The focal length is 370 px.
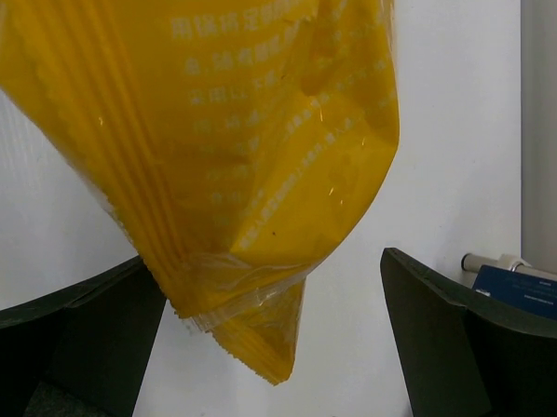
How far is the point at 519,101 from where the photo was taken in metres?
0.509

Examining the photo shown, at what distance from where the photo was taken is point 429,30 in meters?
0.424

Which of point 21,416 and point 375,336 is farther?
point 375,336

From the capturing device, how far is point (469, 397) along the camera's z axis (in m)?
0.075

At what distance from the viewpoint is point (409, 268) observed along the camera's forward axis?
115 millimetres

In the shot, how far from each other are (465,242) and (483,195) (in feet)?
0.236

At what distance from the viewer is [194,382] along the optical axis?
345 mm

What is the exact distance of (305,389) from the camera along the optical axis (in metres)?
0.401

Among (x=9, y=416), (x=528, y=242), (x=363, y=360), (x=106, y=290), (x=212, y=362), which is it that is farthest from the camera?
(x=528, y=242)

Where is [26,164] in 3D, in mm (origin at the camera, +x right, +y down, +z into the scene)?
(-187, -33, 274)

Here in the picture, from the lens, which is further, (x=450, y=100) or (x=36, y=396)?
(x=450, y=100)

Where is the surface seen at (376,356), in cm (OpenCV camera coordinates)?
(12.0, 18.2, 44.1)

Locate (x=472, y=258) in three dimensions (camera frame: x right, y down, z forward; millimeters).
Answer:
(265, 68, 489)

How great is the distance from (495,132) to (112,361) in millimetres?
542

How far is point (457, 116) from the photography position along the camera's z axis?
459 millimetres

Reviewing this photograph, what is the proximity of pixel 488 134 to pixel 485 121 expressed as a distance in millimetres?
19

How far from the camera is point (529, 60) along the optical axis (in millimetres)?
508

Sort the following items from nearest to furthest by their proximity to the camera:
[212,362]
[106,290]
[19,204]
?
[106,290] < [19,204] < [212,362]

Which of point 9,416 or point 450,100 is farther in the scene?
point 450,100

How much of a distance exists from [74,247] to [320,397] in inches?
11.92

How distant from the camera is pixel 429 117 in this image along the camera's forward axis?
0.438m

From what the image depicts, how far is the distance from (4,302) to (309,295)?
26.5 cm

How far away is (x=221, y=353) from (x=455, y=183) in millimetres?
355
